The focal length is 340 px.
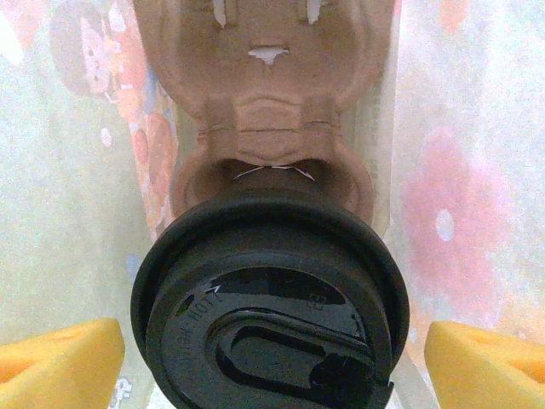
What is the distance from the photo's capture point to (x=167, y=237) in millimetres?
101

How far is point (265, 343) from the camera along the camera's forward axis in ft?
0.311

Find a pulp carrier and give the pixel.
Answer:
[264,103]

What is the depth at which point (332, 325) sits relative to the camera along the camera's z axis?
0.093 metres

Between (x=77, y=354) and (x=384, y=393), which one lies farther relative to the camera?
(x=384, y=393)

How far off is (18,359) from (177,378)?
0.045 m

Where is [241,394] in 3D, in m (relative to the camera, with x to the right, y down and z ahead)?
(-0.009, 0.057, 0.102)

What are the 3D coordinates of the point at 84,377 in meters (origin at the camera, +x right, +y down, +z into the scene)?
(-0.044, 0.040, 0.077)

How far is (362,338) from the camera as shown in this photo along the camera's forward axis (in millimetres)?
93

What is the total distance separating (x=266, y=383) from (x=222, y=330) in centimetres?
2.3

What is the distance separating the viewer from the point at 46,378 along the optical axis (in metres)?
0.065

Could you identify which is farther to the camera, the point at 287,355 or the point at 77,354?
the point at 287,355

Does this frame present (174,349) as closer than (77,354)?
No

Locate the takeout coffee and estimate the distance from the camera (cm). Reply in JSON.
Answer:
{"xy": [267, 314], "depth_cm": 9.1}

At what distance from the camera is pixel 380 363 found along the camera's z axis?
95mm

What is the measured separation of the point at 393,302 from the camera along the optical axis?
10.4 centimetres

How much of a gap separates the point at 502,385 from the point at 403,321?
42 millimetres

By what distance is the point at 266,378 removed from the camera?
0.327 feet
